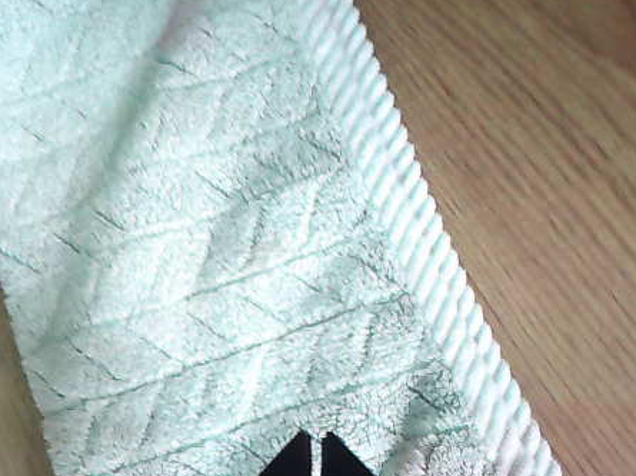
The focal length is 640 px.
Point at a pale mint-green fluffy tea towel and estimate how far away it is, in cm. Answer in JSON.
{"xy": [225, 256], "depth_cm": 20.0}
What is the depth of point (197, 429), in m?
0.196
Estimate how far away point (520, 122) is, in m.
0.199
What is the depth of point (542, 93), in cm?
19.9
